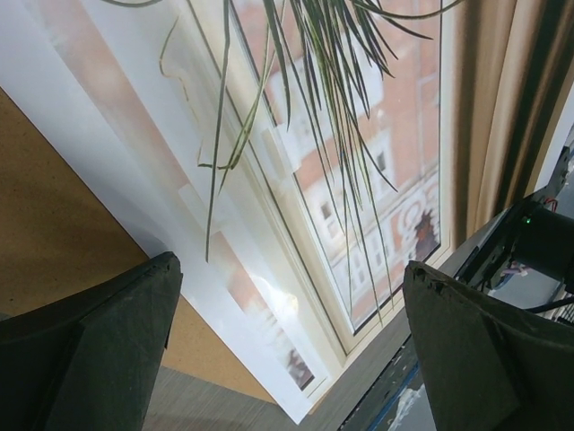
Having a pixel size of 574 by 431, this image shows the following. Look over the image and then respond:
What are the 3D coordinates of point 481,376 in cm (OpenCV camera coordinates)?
(4.3, 3.5, 8.3)

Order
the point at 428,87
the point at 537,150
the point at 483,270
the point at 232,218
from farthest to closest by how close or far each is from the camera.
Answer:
the point at 483,270, the point at 537,150, the point at 428,87, the point at 232,218

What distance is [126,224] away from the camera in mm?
132

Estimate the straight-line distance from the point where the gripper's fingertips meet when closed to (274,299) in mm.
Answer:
55

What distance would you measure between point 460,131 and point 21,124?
234 millimetres

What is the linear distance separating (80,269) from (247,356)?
0.106 meters

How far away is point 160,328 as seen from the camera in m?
0.135

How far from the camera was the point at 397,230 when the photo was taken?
24.9cm

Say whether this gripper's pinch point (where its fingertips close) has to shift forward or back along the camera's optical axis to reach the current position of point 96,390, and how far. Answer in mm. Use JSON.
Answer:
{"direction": "back", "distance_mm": 59}

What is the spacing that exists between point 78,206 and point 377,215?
159mm

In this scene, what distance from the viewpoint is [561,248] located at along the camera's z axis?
0.360 metres

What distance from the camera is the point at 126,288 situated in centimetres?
10.7

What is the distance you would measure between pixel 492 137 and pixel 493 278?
19.5cm

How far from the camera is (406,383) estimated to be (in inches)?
15.64

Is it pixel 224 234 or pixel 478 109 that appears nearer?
pixel 224 234

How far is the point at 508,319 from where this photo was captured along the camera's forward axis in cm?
8.5

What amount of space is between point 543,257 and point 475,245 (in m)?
0.074

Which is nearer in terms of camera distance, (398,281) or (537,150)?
(398,281)

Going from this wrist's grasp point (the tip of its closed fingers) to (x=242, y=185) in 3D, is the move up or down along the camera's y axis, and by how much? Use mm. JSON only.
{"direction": "up", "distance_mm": 31}

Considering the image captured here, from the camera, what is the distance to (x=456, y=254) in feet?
1.116

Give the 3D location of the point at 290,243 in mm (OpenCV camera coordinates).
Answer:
(2, 14, 188)

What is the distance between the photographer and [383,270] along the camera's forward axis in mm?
259

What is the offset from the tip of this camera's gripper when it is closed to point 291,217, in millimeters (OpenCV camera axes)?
(2, -18, 32)

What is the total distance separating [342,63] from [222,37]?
0.187 ft

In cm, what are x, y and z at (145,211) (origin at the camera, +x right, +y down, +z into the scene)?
(-4.8, -0.1, 13.4)

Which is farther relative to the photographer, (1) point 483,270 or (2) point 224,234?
(1) point 483,270

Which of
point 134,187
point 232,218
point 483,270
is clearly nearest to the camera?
point 134,187
